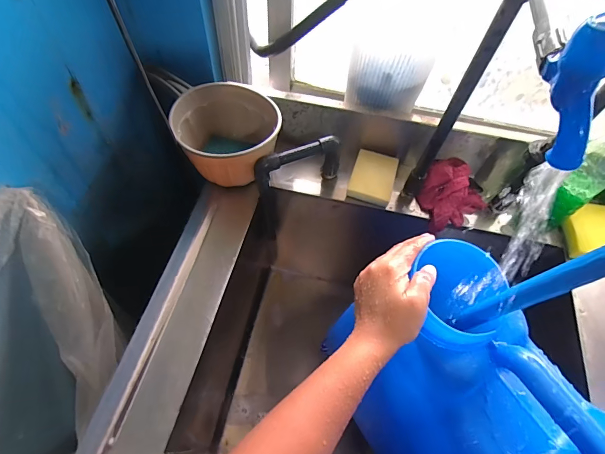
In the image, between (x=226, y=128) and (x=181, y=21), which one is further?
(x=226, y=128)

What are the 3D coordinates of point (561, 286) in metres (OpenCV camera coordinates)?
(0.215, 0.049, 0.292)

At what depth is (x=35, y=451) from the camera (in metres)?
0.592

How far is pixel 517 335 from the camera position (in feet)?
1.271

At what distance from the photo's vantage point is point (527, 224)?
0.924 feet

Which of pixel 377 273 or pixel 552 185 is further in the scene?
pixel 377 273

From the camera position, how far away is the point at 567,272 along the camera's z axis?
28.3 centimetres

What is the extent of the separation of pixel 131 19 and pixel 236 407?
76.3 cm

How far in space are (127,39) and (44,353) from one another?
0.503m

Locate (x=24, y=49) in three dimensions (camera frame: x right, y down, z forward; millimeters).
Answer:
(-329, -209, 399)

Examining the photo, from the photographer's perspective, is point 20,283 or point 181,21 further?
point 181,21

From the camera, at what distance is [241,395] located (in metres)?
0.756

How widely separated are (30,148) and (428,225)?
61.2 cm

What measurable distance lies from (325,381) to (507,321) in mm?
218

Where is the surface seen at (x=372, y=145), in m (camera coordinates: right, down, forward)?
(0.138, -0.162, 0.686)

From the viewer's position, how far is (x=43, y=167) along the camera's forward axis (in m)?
0.464

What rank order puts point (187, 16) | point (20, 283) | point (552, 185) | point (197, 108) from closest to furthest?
point (552, 185), point (20, 283), point (187, 16), point (197, 108)

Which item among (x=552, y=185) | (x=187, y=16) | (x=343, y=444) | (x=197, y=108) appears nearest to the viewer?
(x=552, y=185)

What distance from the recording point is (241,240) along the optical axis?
1.865ft

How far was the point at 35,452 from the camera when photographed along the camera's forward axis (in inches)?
23.41

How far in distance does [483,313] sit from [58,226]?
0.538m

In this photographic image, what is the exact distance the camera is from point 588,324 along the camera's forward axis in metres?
0.516

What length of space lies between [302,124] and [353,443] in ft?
2.102
